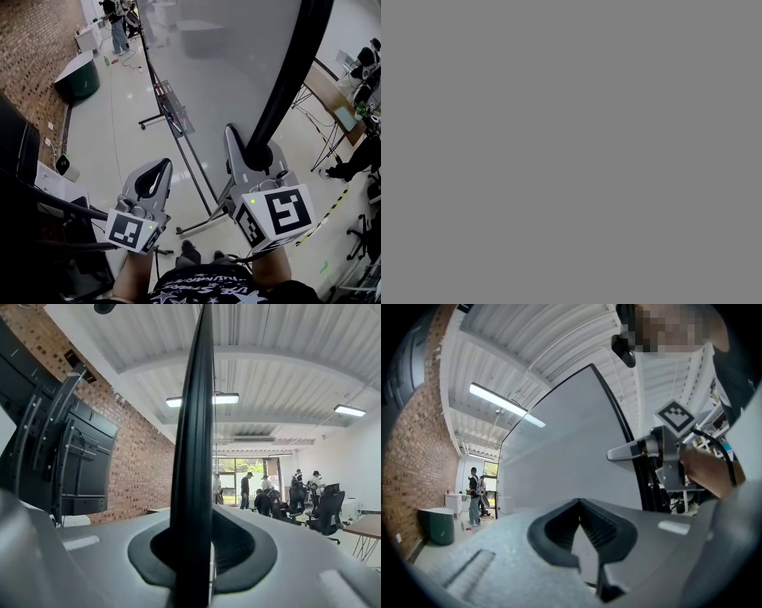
(1) Looking from the camera, how much further away is the spot at (257, 509) than the spot at (268, 370) in m? Just the number.
Solution: 0.93
(2) Looking from the camera, how much further away is the spot at (306, 416) than the spot at (120, 478) in m? Just the number.
Solution: 0.23
(3) Looking from the camera, how much further away is the spot at (221, 435) than the spot at (114, 410) in m? Just the number.
Solution: 1.99
(4) How far from the camera would you say the spot at (312, 454) is in m? Just the number.
Solution: 2.79
(5) Measure the spot at (257, 509) to the spot at (120, 478), straight line. [m] Just the number.
Solution: 2.56
(6) How far is the spot at (306, 416) located from the spot at (312, 454) in m? Just the number.
Solution: 2.16
(7) Could you tell me how far apart the spot at (268, 370) and the spot at (221, 435) really are in m? Just the number.
Solution: 2.30
